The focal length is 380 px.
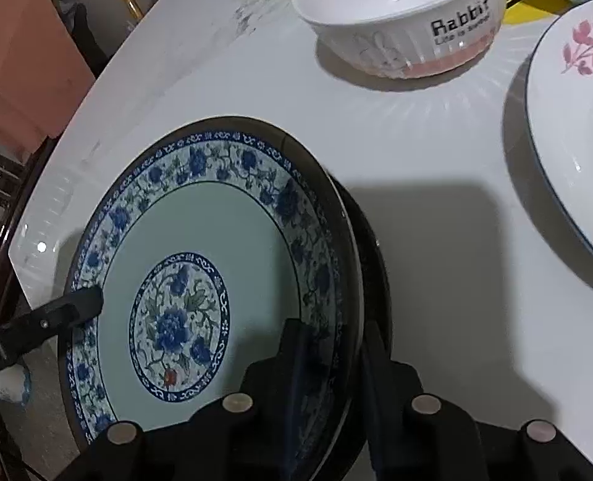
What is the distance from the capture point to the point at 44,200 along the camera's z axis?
1.474ft

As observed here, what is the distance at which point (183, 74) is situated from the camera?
0.340m

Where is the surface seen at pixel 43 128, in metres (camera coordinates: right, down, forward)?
(-1.428, -0.605, 1.709)

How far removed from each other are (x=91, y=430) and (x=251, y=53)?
11.62 inches

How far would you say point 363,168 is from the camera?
0.183m

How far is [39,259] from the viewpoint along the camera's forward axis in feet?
1.256

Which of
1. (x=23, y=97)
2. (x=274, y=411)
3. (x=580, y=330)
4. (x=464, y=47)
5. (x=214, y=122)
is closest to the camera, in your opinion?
(x=274, y=411)

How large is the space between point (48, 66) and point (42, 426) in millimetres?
1863

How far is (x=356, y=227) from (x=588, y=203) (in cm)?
9.0

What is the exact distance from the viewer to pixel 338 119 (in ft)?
0.674

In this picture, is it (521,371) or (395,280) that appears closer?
(521,371)

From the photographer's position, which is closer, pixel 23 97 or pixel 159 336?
pixel 159 336

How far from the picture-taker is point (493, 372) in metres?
0.119

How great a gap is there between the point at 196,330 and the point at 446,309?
109 millimetres

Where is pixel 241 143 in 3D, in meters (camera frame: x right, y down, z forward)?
(-0.025, -0.043, 0.167)

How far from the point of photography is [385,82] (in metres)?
0.198

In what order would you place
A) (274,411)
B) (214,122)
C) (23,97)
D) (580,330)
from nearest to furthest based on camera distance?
1. (274,411)
2. (580,330)
3. (214,122)
4. (23,97)

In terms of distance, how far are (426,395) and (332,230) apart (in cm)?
6.2

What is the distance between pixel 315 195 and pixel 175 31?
0.422 m

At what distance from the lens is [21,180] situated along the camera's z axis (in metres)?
1.880

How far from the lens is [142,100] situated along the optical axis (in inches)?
14.56

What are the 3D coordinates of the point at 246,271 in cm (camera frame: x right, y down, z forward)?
(-2.1, 1.3, 15.9)

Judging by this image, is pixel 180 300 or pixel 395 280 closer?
pixel 395 280
